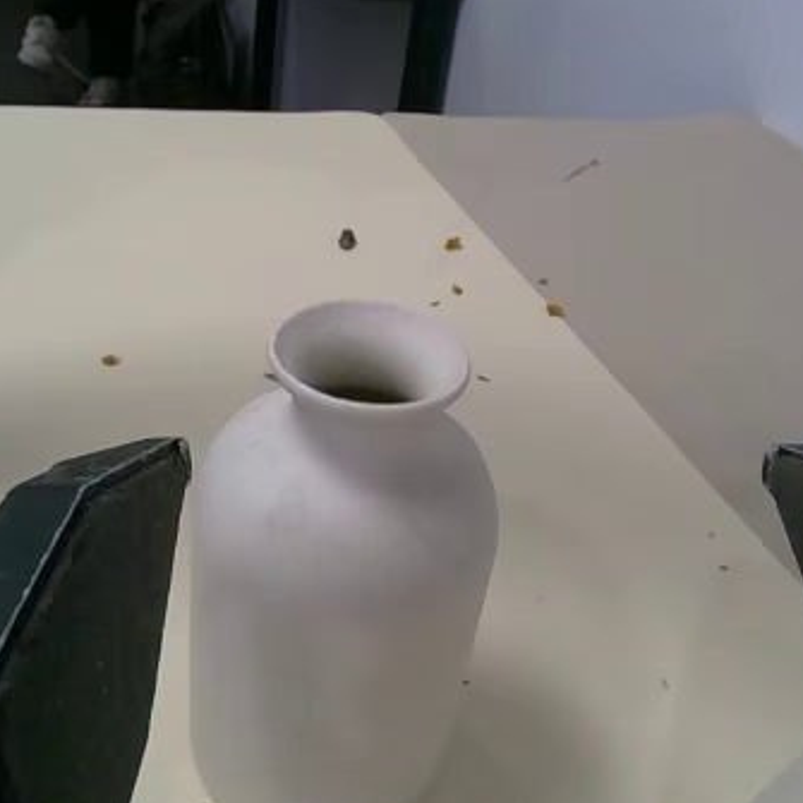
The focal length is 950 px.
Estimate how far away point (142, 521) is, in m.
0.087
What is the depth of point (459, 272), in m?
0.568
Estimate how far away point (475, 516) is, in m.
0.225
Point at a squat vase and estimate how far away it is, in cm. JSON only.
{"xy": [341, 593], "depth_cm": 21.0}
